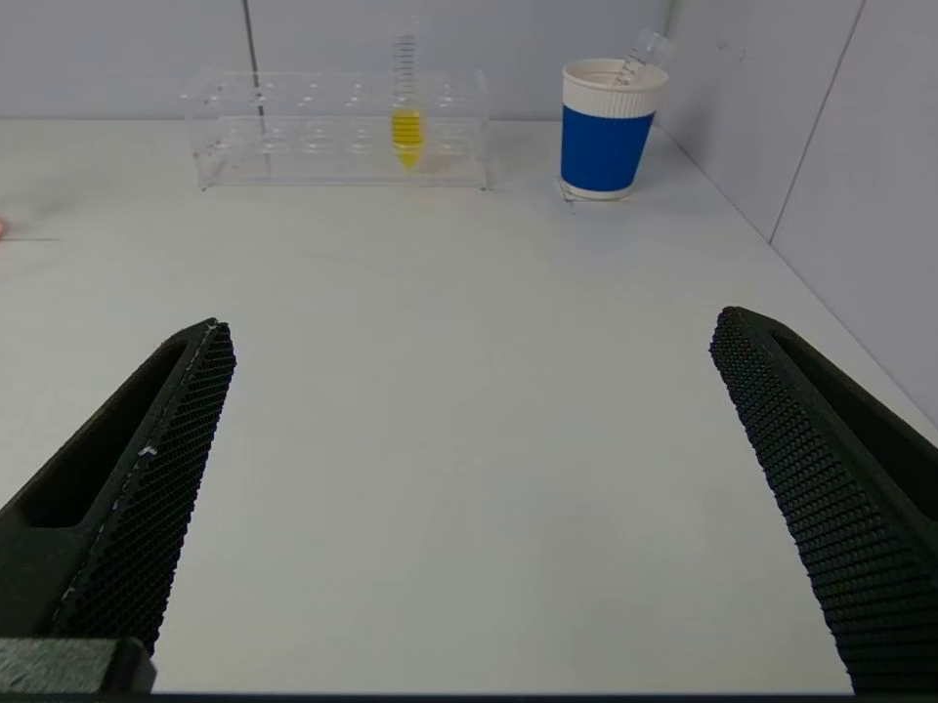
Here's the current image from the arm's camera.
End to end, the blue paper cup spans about 11 cm.
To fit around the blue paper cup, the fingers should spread 6 cm.
